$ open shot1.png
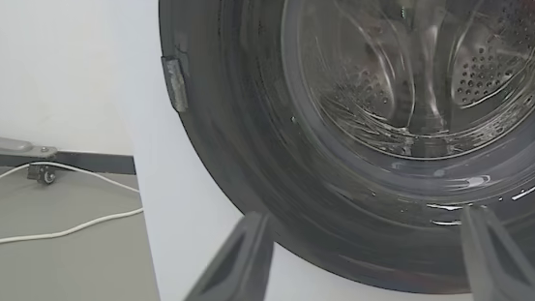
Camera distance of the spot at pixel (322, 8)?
0.456 m.
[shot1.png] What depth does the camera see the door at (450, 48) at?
0.460 m.
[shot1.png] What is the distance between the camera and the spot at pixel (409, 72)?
0.480 m.
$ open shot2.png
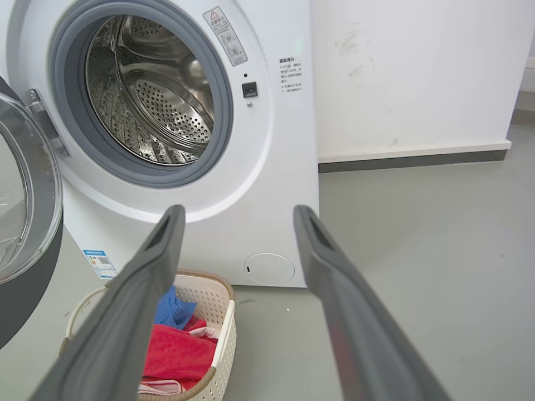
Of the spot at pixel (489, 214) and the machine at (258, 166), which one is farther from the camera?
The spot at pixel (489, 214).
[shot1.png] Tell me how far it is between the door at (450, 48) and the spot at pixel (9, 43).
1.029 m.
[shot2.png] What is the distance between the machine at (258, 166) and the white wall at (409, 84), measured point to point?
0.718 m.
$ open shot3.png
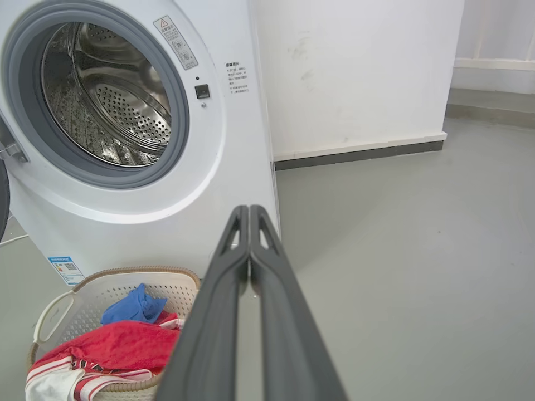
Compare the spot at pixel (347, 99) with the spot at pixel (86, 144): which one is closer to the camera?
The spot at pixel (86, 144).
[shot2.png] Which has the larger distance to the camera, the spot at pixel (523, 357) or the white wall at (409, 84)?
The white wall at (409, 84).
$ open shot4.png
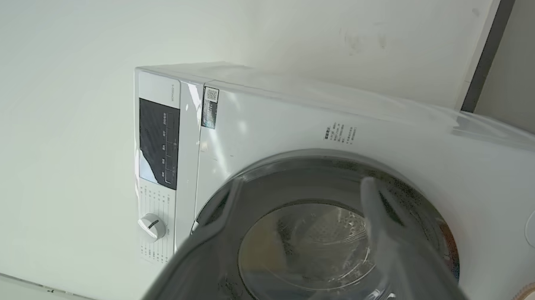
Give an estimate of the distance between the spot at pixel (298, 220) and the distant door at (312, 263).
0.115 m.
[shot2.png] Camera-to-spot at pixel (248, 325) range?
0.627 m.
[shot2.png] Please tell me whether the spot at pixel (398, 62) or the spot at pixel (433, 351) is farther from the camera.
The spot at pixel (398, 62).
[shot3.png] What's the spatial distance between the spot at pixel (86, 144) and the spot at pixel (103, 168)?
0.127 m.
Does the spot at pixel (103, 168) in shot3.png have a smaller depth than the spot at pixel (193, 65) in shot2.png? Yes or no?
Yes.
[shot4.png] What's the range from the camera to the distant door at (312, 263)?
0.600 m.
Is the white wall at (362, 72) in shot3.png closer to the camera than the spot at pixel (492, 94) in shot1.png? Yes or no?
No.
